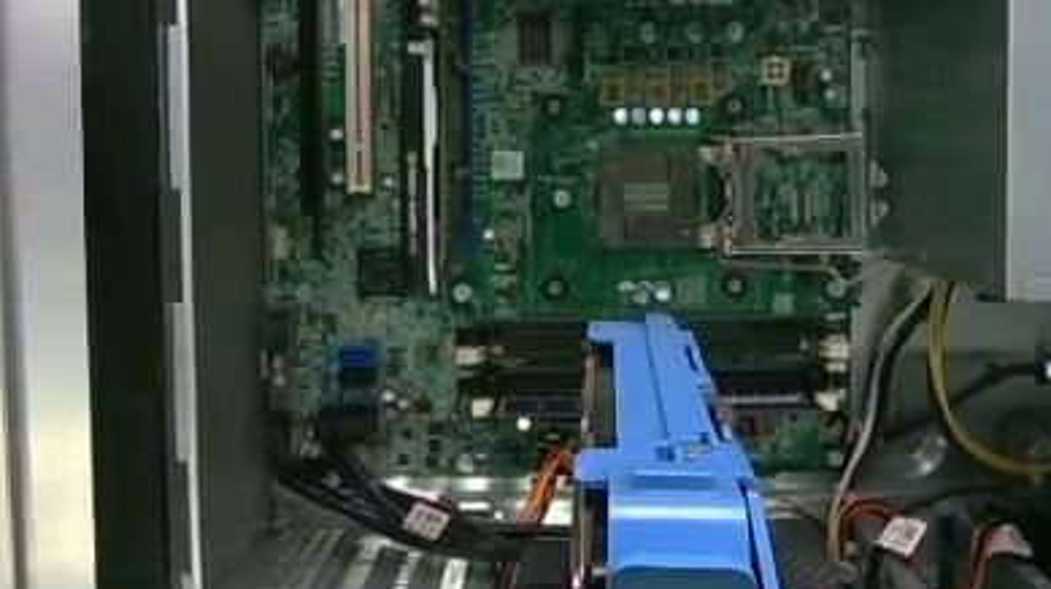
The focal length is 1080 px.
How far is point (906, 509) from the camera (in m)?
0.445
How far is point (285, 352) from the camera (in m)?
0.438
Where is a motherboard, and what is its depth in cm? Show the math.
Position in the image: (528, 144)
Opposite edges: (266, 183), (868, 183)
Span in the image = 868 - 266 = 602 px
True span: about 24.6 cm
Distance from the camera = focal length * true span / span in the image = 1080 * 24.6 / 602 = 44.1 cm
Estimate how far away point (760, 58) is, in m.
0.447
